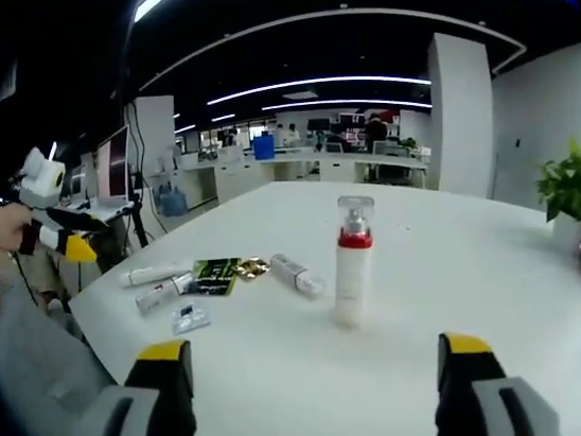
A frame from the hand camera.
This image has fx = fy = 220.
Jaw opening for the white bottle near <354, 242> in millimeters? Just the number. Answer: 36
